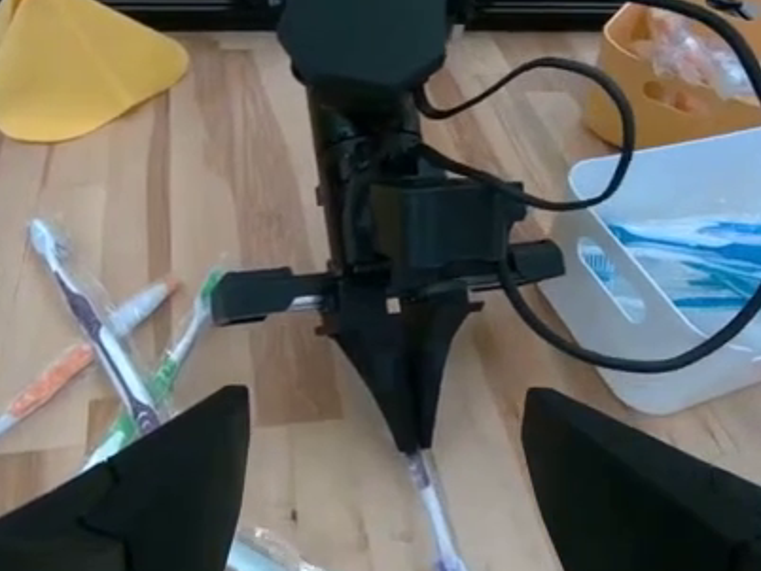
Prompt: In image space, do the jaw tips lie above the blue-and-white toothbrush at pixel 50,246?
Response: No.

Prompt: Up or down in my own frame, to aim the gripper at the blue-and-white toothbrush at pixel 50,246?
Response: It's down.

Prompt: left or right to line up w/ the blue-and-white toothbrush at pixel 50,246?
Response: left

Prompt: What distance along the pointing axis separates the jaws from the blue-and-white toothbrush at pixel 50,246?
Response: That'd be 10.5 inches.

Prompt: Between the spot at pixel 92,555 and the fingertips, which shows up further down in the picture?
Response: The spot at pixel 92,555 is further down in the picture.

